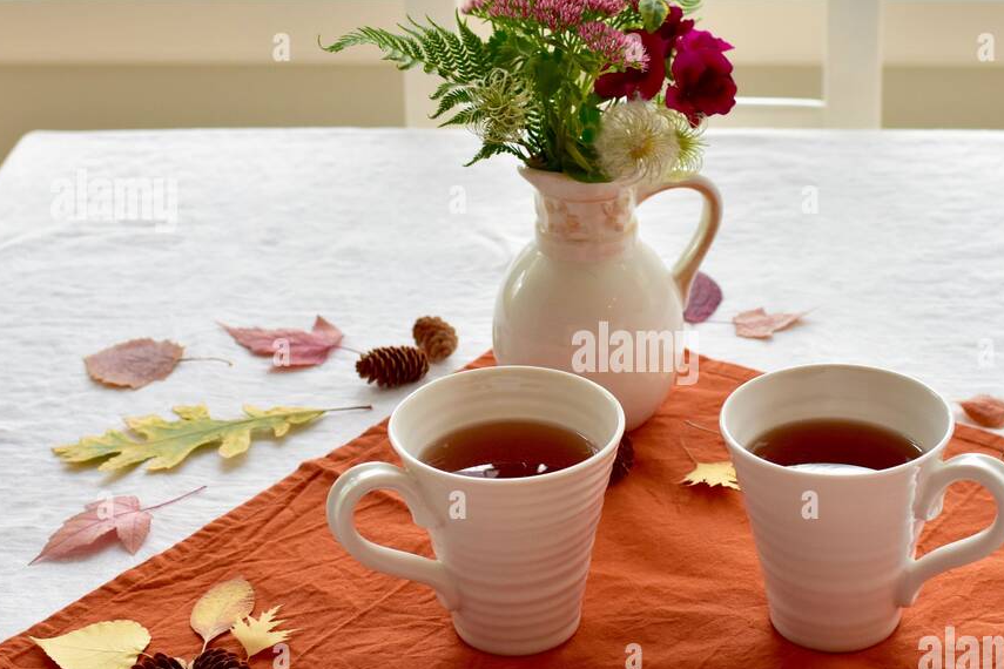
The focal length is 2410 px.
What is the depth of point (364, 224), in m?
1.459
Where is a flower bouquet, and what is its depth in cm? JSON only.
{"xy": [568, 71], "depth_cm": 108.8}
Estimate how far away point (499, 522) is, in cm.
100.0
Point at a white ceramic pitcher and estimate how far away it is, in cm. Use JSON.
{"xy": [599, 290], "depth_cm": 115.4}
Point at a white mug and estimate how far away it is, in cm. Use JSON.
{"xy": [493, 518], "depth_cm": 99.9}
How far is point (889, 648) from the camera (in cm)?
103.4
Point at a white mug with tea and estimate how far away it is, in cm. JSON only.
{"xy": [853, 497], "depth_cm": 99.3}
